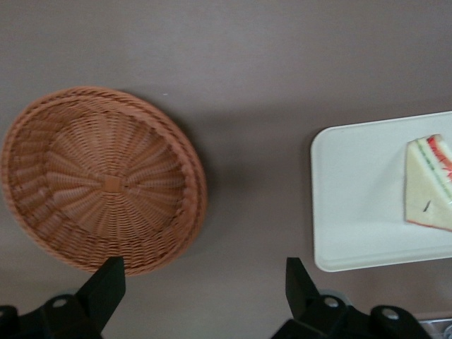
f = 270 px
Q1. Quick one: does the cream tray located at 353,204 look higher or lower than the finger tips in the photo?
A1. The cream tray located at 353,204 is higher in the photo.

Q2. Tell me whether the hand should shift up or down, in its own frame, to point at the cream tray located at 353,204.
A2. In the tool frame, the vertical direction toward the cream tray located at 353,204 is down.

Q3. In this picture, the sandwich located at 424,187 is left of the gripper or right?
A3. My answer: right.

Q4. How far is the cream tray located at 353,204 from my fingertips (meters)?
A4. 0.373 m in a straight line.

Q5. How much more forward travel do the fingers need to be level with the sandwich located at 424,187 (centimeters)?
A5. 28.8 cm.

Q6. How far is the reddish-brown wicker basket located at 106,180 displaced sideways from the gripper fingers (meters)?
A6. For the reddish-brown wicker basket located at 106,180: 0.177 m to the left.

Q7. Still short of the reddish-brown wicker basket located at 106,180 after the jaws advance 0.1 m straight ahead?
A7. Yes

